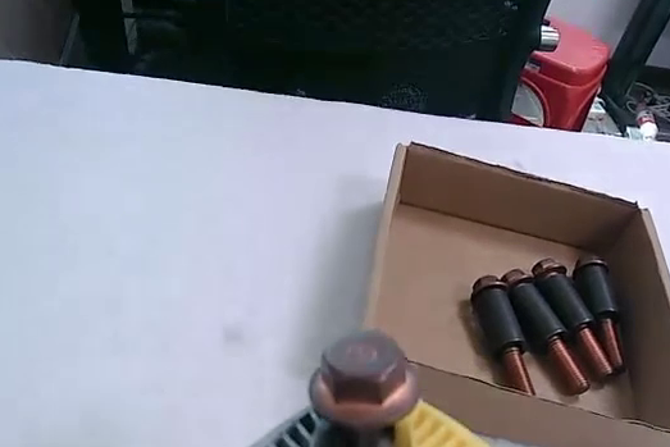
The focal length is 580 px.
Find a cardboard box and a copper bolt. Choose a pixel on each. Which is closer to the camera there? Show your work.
Cardboard box: pixel (461, 219), depth ≈ 36.6 cm
Copper bolt: pixel (561, 359), depth ≈ 29.6 cm
Comparison: 29.6 < 36.6
Closer to the camera: copper bolt
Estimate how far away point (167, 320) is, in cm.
26.8
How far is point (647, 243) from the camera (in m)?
0.33
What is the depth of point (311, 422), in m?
0.12
